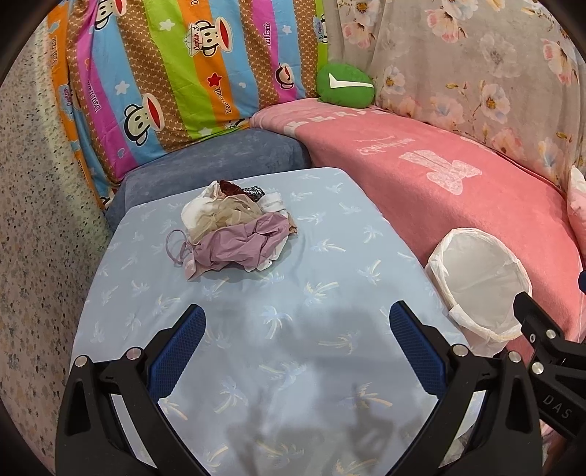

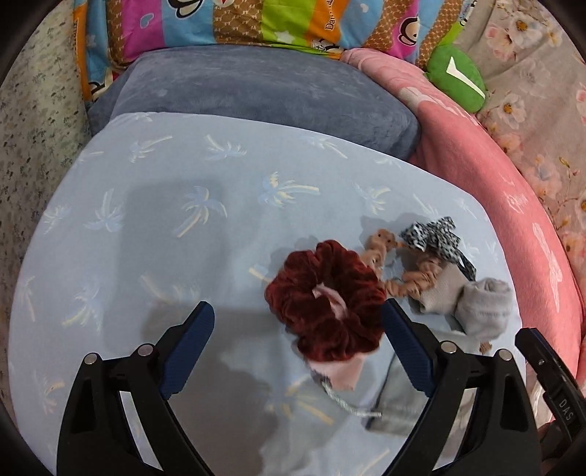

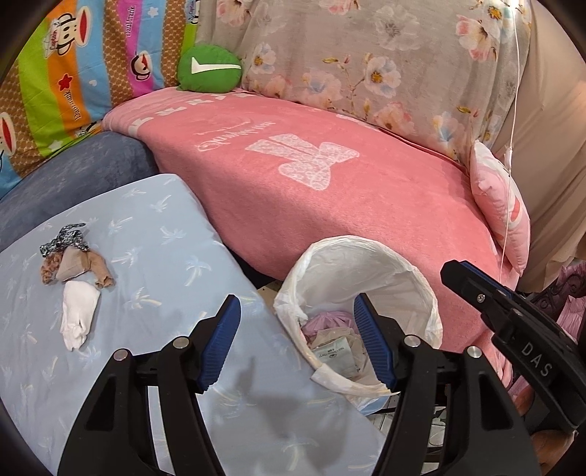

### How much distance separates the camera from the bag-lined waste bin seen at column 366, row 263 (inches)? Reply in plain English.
15.5 in.

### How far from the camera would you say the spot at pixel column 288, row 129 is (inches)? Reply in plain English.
I'd say 24.5 in.

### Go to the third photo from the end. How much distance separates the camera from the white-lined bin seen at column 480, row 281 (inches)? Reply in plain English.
Approximately 15.9 in.

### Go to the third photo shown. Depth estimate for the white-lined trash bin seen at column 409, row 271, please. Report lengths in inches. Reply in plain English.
Close to 13.7 in.

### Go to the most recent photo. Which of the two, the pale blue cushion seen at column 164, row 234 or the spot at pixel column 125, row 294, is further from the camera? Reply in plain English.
the pale blue cushion seen at column 164, row 234

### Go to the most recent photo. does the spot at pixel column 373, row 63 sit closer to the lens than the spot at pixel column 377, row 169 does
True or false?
false

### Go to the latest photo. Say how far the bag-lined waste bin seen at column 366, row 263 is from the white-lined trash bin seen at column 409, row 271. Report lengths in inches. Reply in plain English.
They're about 3.2 in apart.

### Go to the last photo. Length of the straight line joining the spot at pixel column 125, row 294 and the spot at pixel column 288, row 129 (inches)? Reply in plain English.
My estimate is 23.5 in.

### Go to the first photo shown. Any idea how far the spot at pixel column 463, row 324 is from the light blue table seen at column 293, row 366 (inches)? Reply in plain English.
Somewhere around 9.8 in.

